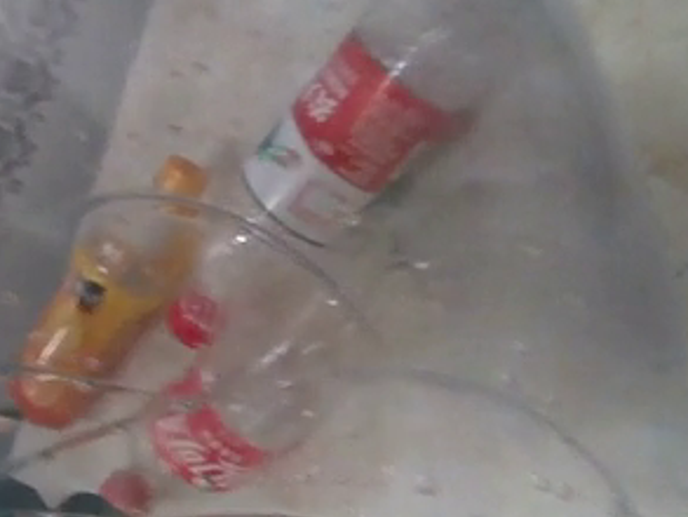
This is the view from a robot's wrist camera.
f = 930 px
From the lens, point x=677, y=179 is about thirty-five centimetres away.
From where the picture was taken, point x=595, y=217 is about thirty-seven centimetres away.
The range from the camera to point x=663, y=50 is thirty-seven centimetres.
